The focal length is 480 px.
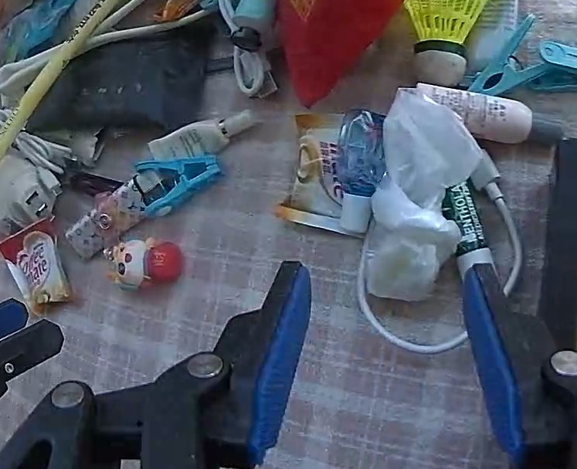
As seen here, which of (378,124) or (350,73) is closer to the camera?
(378,124)

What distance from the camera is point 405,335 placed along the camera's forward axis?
21.2cm

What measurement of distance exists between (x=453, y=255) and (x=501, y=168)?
48 mm

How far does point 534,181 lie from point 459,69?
6.5cm

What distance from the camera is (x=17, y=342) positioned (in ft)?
0.678

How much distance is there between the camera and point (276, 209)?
23.8cm

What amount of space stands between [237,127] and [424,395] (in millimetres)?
169

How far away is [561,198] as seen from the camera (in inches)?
5.90

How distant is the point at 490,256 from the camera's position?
19.3 centimetres

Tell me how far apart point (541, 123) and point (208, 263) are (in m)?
0.186

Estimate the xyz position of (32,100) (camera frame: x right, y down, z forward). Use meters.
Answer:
(-0.173, -0.078, 0.274)

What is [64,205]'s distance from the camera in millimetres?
318

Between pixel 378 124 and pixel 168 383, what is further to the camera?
pixel 378 124

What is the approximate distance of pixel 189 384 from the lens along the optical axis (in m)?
0.083

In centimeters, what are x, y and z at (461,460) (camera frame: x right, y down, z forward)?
(7.3, 10.8, 19.1)

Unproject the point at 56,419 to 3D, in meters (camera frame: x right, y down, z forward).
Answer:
(-0.042, 0.034, 0.073)

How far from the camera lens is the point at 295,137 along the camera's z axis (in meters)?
0.253

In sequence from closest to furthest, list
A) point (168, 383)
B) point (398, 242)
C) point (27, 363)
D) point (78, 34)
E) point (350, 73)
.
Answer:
point (168, 383) < point (398, 242) < point (27, 363) < point (350, 73) < point (78, 34)

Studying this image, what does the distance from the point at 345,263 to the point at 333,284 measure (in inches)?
0.48

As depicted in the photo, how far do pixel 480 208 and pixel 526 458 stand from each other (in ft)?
0.518

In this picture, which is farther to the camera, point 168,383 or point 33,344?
point 33,344

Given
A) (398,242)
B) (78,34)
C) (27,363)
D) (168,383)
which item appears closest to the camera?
(168,383)

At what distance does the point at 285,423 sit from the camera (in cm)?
22.8
